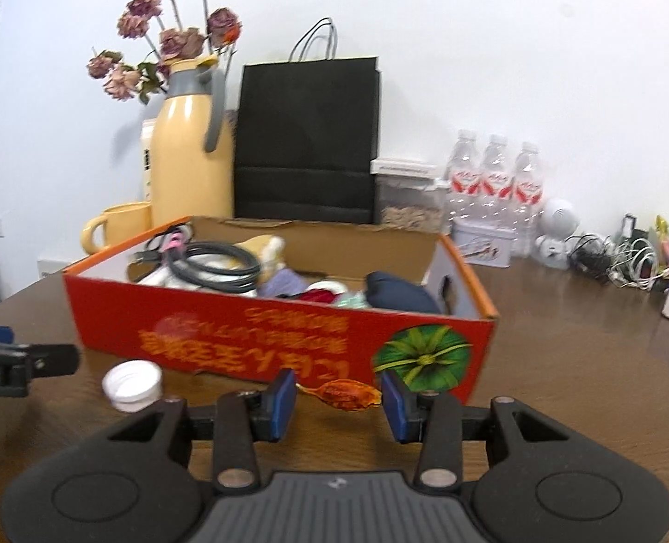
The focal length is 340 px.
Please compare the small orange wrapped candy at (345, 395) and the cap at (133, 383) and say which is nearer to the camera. The small orange wrapped candy is in front.
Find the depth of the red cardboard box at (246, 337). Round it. The camera is 21 cm from the red cardboard box at (246, 337).
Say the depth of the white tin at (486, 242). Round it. It's roughly 52 cm from the lens.
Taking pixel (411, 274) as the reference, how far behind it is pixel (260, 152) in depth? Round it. 17 cm.
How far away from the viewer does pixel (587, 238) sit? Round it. Its depth is about 54 cm.
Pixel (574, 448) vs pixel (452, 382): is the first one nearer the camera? Yes.
